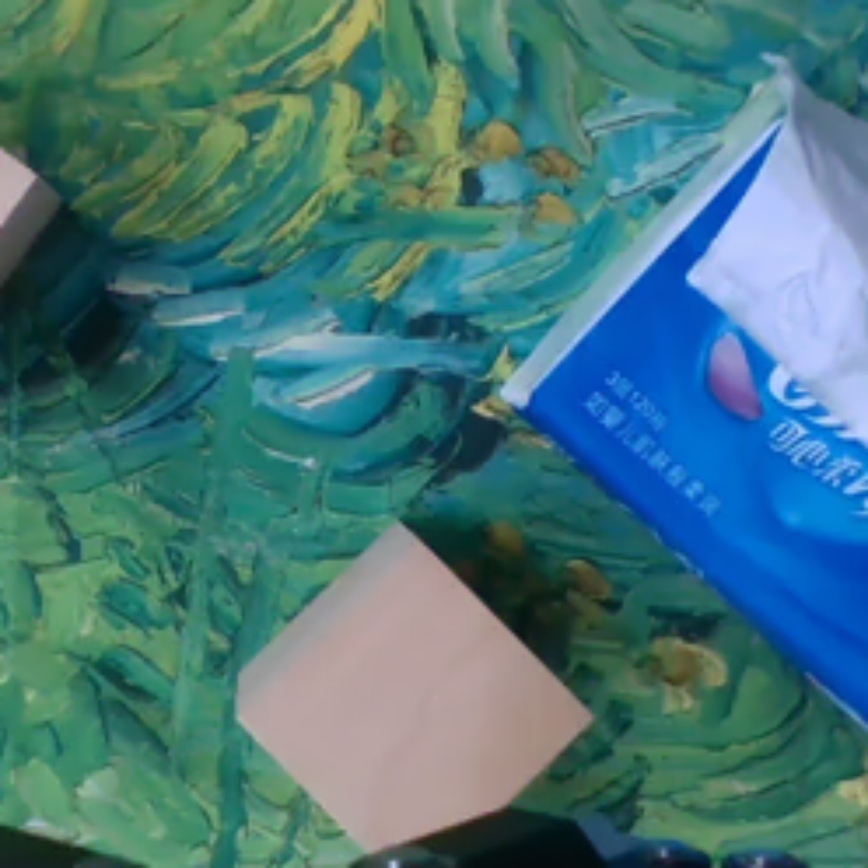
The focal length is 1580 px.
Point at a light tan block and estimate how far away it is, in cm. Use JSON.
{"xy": [404, 705], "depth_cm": 36.6}
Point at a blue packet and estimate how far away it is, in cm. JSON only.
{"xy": [684, 421], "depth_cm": 38.3}
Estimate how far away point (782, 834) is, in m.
0.427
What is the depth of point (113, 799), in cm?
42.4
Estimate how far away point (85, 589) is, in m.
0.424
